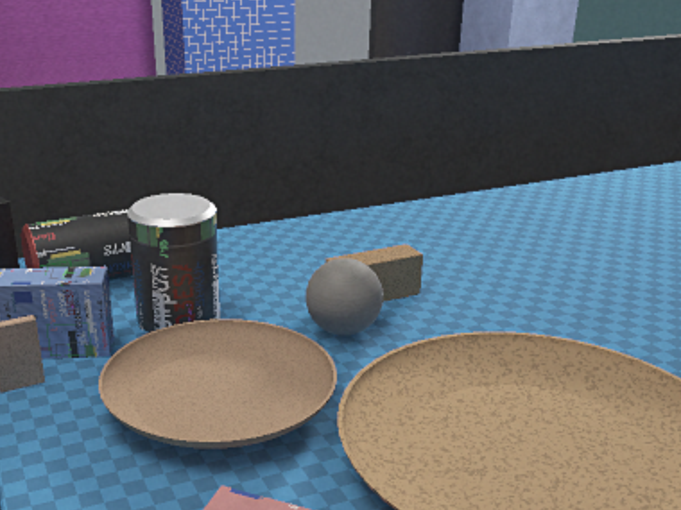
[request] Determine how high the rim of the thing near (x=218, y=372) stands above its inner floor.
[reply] 1.8 cm
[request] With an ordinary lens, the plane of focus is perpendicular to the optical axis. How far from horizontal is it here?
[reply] 67°
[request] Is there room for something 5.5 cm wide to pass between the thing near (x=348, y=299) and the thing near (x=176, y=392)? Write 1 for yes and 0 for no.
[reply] 0
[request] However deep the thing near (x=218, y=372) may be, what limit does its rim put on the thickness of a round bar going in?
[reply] 17.1 cm
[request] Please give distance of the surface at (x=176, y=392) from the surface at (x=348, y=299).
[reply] 16.2 cm
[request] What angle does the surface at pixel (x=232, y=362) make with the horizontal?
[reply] 0°
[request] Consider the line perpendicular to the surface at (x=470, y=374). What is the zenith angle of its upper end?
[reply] 14°
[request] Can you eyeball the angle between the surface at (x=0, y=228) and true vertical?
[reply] 0°
